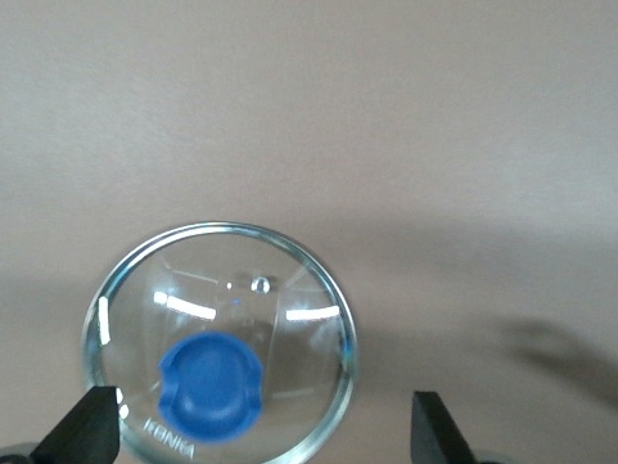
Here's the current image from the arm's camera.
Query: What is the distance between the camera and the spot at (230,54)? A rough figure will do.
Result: I'd say 30 centimeters.
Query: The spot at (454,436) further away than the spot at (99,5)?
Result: Nope
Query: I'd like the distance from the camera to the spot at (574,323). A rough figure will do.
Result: It's about 33 centimeters away.
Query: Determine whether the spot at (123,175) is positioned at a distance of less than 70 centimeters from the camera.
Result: Yep
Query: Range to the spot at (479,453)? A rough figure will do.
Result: 33 centimeters from the camera.
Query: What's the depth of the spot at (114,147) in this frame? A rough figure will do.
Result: Its depth is about 30 centimeters.
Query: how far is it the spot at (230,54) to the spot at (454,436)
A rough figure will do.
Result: 25 centimeters or so.
